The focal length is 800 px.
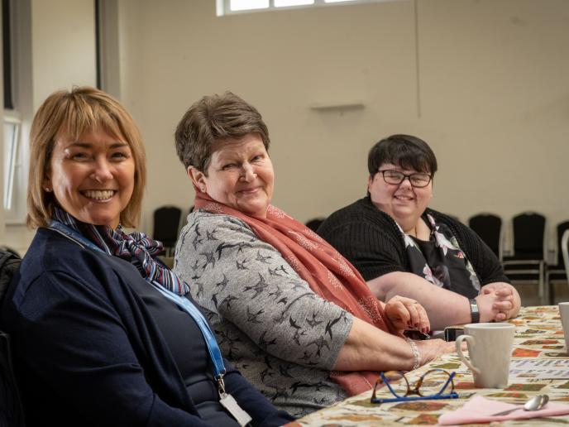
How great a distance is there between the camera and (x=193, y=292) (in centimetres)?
191

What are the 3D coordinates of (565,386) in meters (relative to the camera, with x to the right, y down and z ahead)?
(0.45, 0.28, 1.31)

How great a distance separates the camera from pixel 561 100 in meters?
9.96

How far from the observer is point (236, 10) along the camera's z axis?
11.2 metres

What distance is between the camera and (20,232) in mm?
8728

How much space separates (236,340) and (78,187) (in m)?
0.56

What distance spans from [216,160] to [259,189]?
138mm

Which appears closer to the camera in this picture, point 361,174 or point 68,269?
point 68,269

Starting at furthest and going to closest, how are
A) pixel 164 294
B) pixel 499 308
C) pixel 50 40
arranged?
pixel 50 40
pixel 499 308
pixel 164 294

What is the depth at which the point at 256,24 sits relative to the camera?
1087 cm

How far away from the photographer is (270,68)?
35.5ft

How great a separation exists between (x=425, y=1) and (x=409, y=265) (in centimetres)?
824

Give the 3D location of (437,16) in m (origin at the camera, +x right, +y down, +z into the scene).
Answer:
(1.95, -2.51, 10.31)

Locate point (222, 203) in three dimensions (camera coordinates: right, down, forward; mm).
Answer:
(-165, -25, 2147)

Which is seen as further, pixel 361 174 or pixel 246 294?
pixel 361 174

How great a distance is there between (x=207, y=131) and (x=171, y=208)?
881cm

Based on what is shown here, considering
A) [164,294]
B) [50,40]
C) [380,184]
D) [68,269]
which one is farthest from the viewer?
[50,40]

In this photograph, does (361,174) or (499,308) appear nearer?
(499,308)

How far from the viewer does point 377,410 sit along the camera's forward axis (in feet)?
3.91

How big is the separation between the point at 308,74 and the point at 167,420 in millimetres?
9627

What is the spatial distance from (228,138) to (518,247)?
815 centimetres

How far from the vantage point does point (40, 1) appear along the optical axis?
9098 mm

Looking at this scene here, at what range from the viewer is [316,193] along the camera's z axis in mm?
10686
